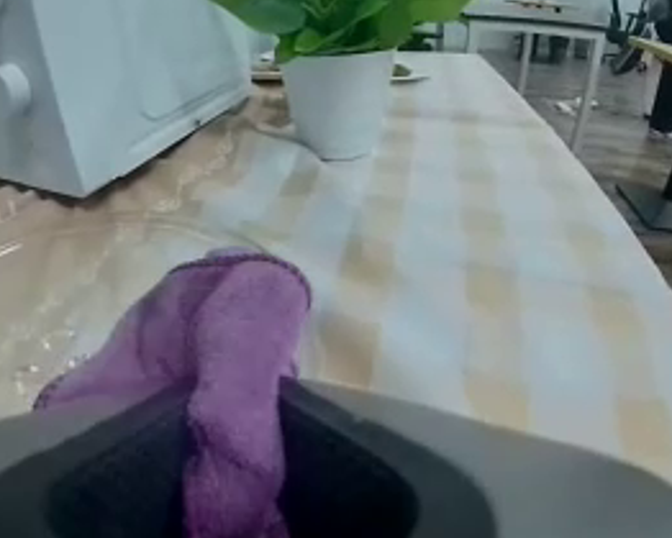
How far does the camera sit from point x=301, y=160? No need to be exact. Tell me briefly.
Roughly 331 mm.
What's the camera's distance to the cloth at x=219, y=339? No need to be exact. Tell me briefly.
Depth: 102 mm.
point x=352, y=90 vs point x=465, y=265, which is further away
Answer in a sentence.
Point x=352, y=90 sits farther back.
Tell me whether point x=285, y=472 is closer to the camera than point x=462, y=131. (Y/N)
Y
